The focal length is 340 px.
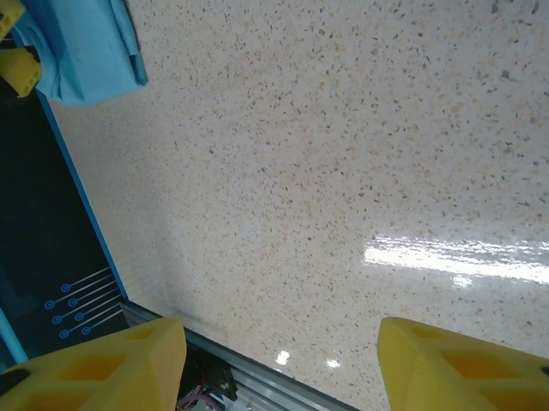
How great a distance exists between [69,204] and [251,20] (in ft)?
2.140

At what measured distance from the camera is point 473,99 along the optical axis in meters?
0.176

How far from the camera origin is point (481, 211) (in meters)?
0.193

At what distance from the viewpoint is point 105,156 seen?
53.5cm

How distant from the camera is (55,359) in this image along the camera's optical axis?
0.221ft

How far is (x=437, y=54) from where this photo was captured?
180 millimetres

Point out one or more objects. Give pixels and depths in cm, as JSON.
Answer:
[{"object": "metal rail", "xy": [257, 377], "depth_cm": 45.5}, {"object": "blue t-shirt", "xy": [86, 43], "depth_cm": 38.8}]

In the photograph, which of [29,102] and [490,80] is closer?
[490,80]

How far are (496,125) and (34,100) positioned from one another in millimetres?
810

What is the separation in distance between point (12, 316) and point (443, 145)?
2.642ft

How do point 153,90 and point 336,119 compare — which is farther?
point 153,90

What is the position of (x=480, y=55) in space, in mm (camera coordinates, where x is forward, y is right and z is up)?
(167, 103, 78)

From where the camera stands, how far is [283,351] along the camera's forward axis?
0.390 meters

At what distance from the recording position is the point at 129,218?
56.4 cm

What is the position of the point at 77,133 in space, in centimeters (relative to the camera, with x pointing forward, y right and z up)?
(58.1, -34.6, 13.3)

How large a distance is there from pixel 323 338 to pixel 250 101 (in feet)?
0.771

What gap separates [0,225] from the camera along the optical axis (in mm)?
641

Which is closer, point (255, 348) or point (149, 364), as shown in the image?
point (149, 364)
